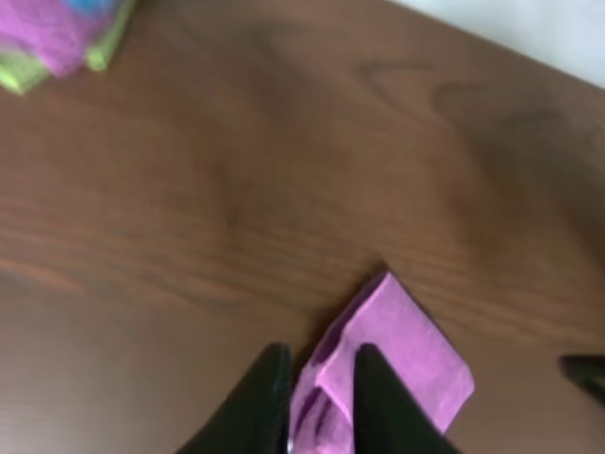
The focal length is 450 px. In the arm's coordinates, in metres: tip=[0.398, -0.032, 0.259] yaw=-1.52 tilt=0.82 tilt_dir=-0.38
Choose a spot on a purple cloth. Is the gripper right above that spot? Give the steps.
Purple cloth: pixel (384, 321)
Spot straight below the gripper: (167, 341)
Gap right in the image ~ 0.165 m
Gap up in the image ~ 0.016 m
Image right, in the arm's axes = (cos(yaw), sin(yaw)) = (cos(-1.52), sin(-1.52)) = (0.051, -0.999)
Image up, in the arm's axes = (-sin(yaw), cos(yaw)) = (0.999, 0.051)
Move = gap right * image right + gap up * image up = 0.165 * (0.051, -0.999) + 0.016 * (0.999, 0.051) = (0.024, -0.164) m
Target = tip + move = (0.398, -0.032) + (0.024, -0.164) = (0.422, -0.196) m
Distance to move = sqrt(0.024**2 + (-0.164)**2) = 0.166 m
Lined up (within 0.02 m)? 0.166 >= 0.02, so no
